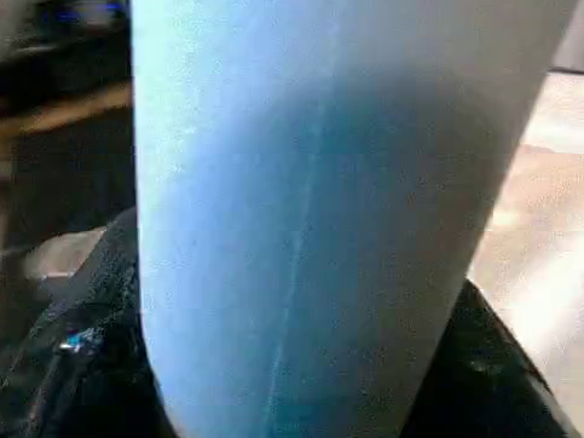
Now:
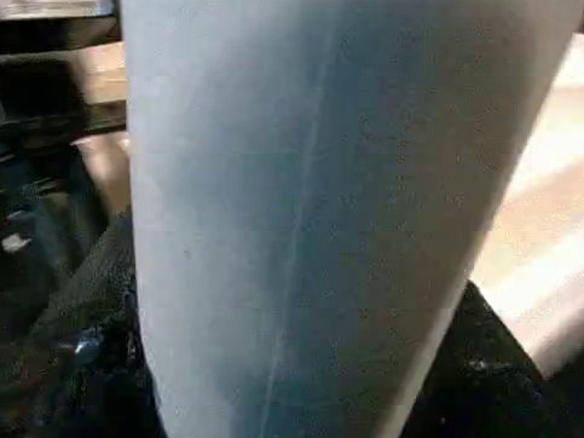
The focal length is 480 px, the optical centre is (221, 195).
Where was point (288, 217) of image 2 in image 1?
moved
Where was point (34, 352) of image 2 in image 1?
on the gripper
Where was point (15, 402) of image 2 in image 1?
on the gripper
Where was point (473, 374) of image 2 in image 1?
on the gripper
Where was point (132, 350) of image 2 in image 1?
on the gripper
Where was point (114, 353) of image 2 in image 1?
on the gripper
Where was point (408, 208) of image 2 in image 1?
on the gripper
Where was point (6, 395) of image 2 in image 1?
on the gripper
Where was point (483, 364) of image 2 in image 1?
on the gripper
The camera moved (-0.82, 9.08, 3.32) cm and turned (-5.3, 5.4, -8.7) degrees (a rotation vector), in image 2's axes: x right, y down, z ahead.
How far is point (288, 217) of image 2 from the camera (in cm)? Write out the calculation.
Match in image 1: it moved, so can't triangulate
Depth ≈ 5.1 cm
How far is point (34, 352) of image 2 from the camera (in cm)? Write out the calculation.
Match in image 1: it moves with the camera, so can't triangulate
Depth ≈ 6.6 cm
